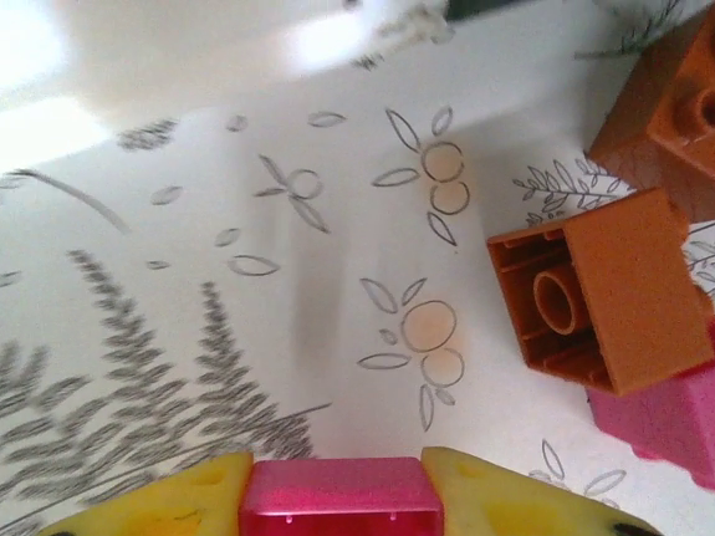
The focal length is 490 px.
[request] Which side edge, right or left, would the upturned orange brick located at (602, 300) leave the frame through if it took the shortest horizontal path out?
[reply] right
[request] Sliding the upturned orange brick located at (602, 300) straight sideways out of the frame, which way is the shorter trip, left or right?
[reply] right
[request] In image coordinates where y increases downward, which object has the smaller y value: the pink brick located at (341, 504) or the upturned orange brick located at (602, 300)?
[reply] the upturned orange brick
